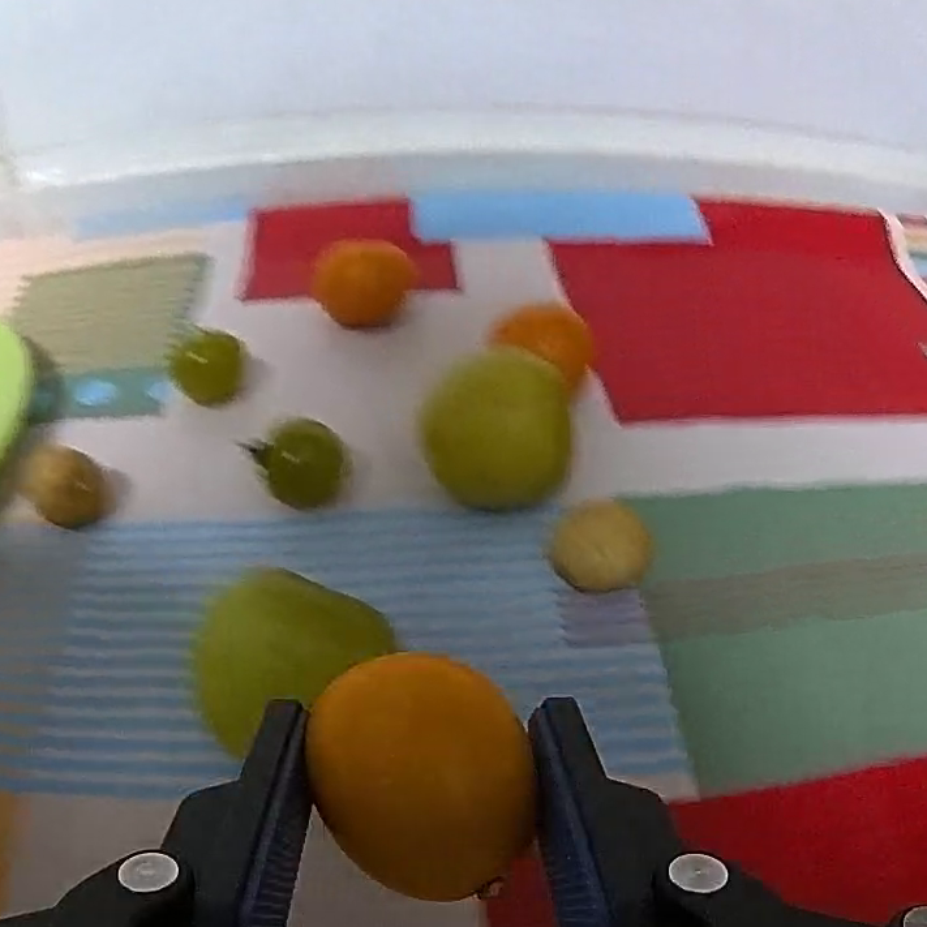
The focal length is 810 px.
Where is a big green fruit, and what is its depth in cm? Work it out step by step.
Pixel: (274, 634)
Endpoints: (195, 698), (344, 594)
Span in pixels = sqrt((344 - 195)^2 + (698 - 594)^2) = 182 px
Actual span: about 4.1 cm
Distance from the camera = focal length * actual span / span in pixels = 810 * 4.1 / 182 = 18.2 cm
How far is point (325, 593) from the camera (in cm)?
17.6
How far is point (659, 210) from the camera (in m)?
0.408
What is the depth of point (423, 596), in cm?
23.2
